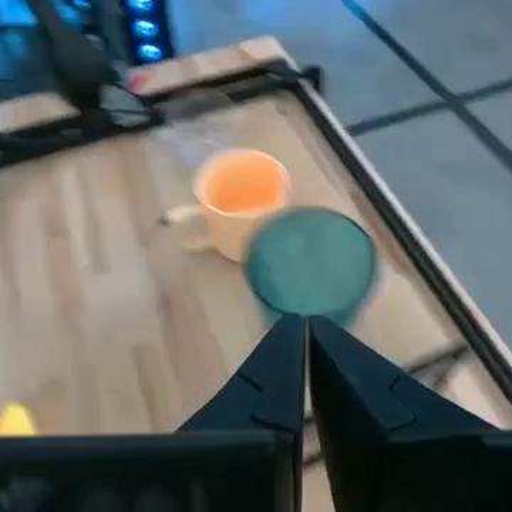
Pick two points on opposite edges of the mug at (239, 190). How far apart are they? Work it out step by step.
Real size: about 13.6 cm
Opposite edges: (191, 250), (269, 155)
Apparent size = sqrt((269 - 191)^2 + (250 - 155)^2) = 123 px
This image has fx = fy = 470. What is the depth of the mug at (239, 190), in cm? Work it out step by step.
Depth = focal length * real size / apparent size = 470 * 13.6 / 123 = 52.0 cm
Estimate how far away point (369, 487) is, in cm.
6.7
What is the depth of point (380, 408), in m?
0.066
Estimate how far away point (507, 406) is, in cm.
52.7
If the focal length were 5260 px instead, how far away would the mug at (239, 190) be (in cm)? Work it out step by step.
Depth = focal length * real size / apparent size = 5260 * 13.6 / 123 = 581.6 cm
